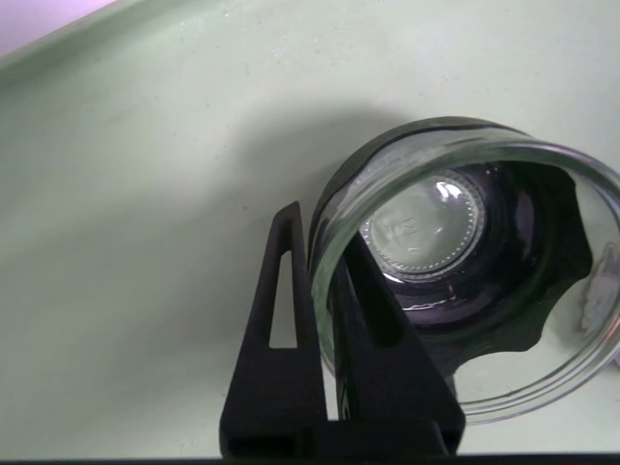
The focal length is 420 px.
The camera is separated from the surface at (364, 34) by 13.4 centimetres.
The vector from the surface at (64, 149) to the surface at (55, 44) has a length of 3.1 centimetres.
Comparing how far the surface at (69, 443) and the surface at (55, 44) are from the camera, the farther is the surface at (69, 443).
The surface at (64, 149) is at a depth of 12.6 centimetres.
